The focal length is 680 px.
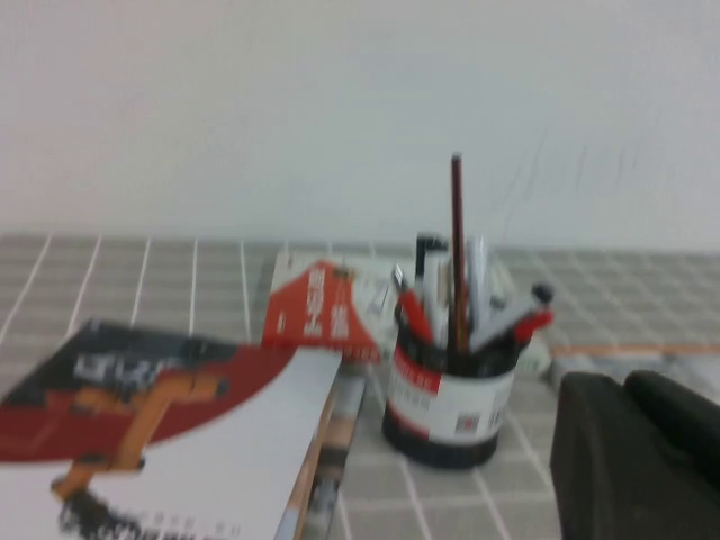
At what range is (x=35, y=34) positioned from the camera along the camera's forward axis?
0.60m

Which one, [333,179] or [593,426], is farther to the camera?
[333,179]

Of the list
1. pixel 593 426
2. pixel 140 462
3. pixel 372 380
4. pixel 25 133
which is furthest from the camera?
pixel 25 133

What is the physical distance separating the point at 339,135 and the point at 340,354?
0.27m

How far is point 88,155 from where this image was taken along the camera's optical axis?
0.66m

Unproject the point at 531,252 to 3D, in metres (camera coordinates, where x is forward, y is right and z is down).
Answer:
(0.765, 0.200, -0.029)

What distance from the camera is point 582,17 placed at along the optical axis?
666 millimetres

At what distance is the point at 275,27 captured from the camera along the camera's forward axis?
0.63 metres

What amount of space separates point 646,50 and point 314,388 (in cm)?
49.4

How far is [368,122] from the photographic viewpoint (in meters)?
0.69

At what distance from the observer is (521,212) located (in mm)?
771

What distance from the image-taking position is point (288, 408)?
0.46 metres

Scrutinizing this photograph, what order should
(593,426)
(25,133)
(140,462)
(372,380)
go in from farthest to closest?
(25,133), (372,380), (140,462), (593,426)

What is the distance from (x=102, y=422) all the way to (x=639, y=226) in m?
0.63

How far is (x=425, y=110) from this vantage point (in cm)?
69.6

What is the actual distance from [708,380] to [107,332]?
476 mm

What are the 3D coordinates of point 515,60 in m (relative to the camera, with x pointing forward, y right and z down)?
(0.682, 0.162, -0.218)

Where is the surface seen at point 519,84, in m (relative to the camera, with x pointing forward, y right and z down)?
(0.697, 0.169, -0.197)

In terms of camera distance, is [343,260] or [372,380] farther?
[343,260]

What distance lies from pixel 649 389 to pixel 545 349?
1.547ft

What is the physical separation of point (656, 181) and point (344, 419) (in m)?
0.51

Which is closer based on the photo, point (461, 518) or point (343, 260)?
point (461, 518)

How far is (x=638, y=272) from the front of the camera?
740 mm
